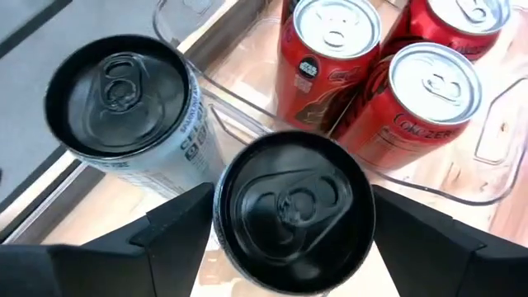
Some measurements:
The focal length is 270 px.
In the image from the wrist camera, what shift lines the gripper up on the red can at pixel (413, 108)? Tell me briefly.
Shift 2.8 inches right and 1.1 inches up.
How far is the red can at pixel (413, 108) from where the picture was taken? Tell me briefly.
About 5.7 inches from the camera.
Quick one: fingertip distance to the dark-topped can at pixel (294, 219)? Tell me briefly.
That's about 0.6 inches.
